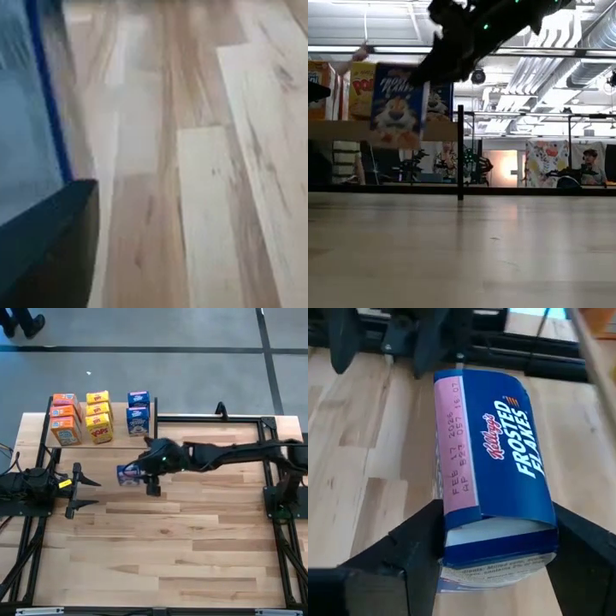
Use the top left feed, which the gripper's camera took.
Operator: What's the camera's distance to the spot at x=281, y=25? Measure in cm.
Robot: Estimated at 56.7 cm.
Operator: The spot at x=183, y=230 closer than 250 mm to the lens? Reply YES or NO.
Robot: NO
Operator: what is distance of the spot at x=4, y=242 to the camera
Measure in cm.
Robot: Somewhere near 8.0 cm.
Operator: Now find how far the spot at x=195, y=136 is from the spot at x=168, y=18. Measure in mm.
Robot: Best guess: 255 mm.
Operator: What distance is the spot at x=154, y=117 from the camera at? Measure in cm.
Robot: Looks like 44.5 cm.
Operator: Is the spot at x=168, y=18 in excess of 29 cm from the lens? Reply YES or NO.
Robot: YES
